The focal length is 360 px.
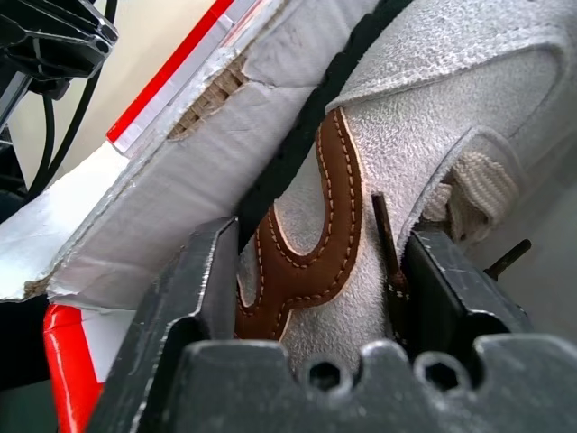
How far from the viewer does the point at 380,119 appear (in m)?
0.082

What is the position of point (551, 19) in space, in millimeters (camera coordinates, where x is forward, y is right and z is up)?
(75, 57, 42)

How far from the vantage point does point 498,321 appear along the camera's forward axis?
2.46 inches

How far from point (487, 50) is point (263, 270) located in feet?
0.231

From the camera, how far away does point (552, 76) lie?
3.05 inches

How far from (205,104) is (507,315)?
0.243 ft

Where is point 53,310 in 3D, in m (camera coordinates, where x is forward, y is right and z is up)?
(0.090, -0.059, -0.024)

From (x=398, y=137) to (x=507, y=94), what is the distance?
1.01 inches

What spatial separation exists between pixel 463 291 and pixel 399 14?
6.6 cm

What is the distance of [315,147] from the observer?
0.090 m

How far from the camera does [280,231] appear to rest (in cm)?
8.9

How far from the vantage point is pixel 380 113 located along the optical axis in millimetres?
82

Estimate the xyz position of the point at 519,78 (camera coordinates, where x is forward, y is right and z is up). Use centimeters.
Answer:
(7.7, 5.2, 3.0)

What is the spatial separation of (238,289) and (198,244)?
0.052 ft

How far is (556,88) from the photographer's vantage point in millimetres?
79

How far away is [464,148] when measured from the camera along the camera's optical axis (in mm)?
79

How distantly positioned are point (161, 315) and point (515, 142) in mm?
87

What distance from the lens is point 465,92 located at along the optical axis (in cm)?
7.8
